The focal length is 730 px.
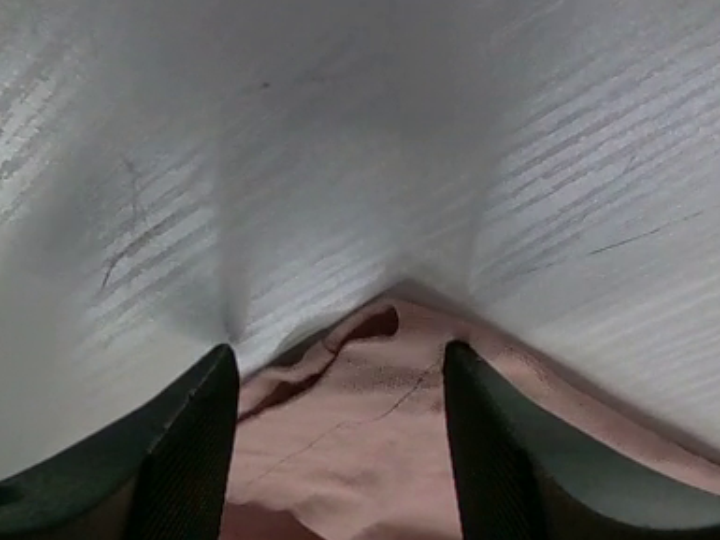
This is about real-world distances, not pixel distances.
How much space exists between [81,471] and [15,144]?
0.055 m

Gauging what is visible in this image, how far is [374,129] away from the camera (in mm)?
108

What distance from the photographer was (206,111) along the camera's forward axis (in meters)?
0.106

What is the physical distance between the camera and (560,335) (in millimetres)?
151

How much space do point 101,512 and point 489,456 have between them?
5.5 centimetres

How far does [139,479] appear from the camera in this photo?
8.0 cm

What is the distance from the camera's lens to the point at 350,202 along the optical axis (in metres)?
0.120

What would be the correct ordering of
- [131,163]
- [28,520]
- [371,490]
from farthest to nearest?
[371,490]
[131,163]
[28,520]

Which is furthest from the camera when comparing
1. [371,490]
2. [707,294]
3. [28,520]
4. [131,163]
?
[371,490]

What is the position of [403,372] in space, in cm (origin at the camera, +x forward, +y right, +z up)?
(16.0, 0.9, -2.2)

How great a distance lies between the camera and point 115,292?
0.140 metres

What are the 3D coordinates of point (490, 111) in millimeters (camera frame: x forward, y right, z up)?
(105, 19, 23)

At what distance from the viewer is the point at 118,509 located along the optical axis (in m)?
0.072

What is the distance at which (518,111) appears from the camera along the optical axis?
0.105 m

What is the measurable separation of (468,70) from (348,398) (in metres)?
0.091

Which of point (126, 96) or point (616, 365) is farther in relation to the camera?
point (616, 365)

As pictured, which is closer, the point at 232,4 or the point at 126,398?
the point at 232,4

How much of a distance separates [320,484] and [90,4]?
0.148m

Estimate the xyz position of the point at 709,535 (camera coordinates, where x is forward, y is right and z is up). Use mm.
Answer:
(43, 20, -15)

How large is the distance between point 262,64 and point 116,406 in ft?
0.355

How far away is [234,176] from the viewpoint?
0.116m

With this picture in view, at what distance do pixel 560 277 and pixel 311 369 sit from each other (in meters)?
0.057

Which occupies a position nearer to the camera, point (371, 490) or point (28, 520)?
point (28, 520)
